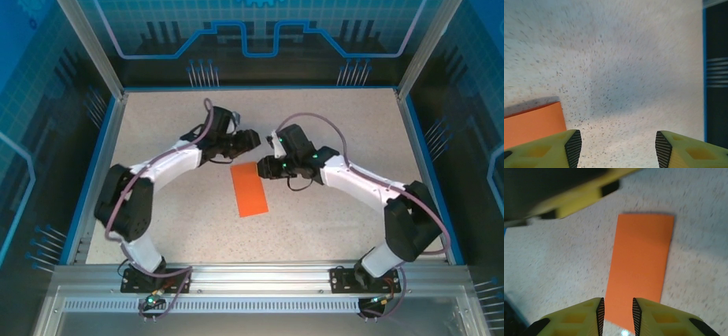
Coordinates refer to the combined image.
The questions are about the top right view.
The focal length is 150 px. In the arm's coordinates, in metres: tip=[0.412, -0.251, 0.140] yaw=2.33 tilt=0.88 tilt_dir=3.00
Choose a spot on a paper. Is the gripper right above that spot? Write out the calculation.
Paper: at (527, 124)
Where the gripper would land: (550, 111)
Gap right in the picture ≈ -0.026 m
Gap up in the picture ≈ -0.014 m
Picture right, in the arm's axes = (cos(yaw), sin(yaw)) = (cos(2.33), sin(2.33)) = (-0.688, 0.725)
Picture up, in the arm's axes = (-sin(yaw), cos(yaw)) = (-0.725, -0.688)
Move = gap right × picture right + gap up × picture up = -0.026 × (-0.688, 0.725) + (-0.014) × (-0.725, -0.688) = (0.028, -0.009) m
New position = tip + move = (0.412, -0.251) + (0.028, -0.009) = (0.440, -0.260) m
Length of the move = √(0.028² + (-0.009)²) = 0.029 m
Lined up (within 0.02 m)? 0.029 ≥ 0.02, so no
